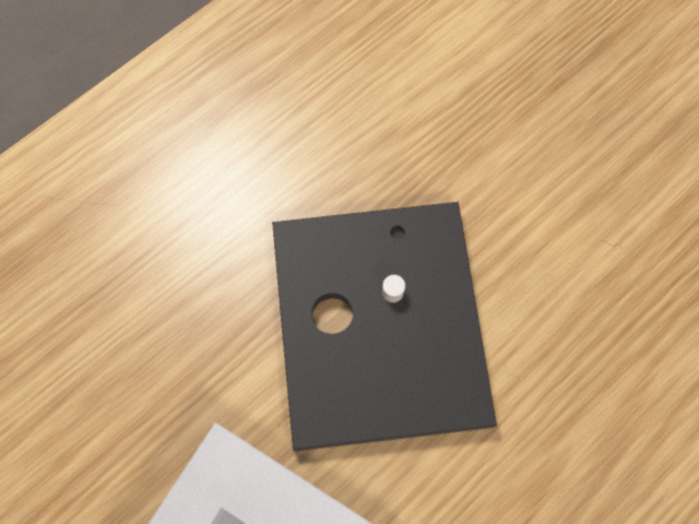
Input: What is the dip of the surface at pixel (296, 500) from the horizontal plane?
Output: 0°
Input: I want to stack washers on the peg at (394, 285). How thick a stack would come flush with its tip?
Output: 1 centimeter
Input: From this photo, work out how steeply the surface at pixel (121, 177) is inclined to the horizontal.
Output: 0°
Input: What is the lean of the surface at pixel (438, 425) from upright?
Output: 89°
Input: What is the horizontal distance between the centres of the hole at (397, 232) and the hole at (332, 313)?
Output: 4 centimeters
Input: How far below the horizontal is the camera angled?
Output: 72°
